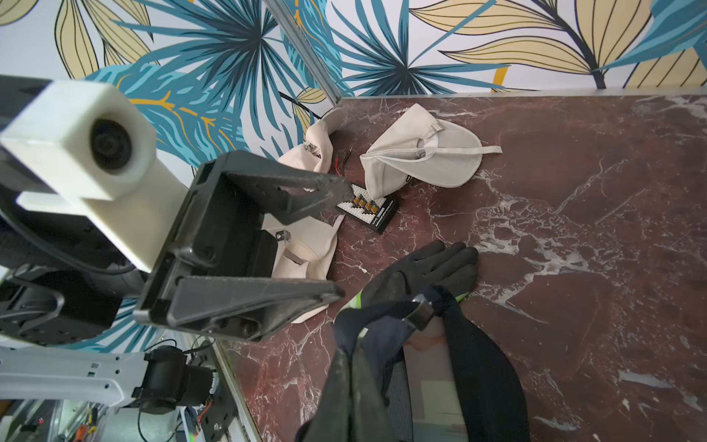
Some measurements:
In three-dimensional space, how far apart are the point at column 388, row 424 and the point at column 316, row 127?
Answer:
I'd say 54.1 centimetres.
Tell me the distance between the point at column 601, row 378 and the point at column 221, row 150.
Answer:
It's about 81.4 centimetres.
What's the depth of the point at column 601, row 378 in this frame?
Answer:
Depth: 24.7 centimetres.
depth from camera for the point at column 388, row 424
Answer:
It's about 6.0 centimetres away.
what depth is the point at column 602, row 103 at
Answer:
Estimated at 37.1 centimetres.
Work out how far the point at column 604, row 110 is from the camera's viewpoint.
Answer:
It's about 36.4 centimetres away.
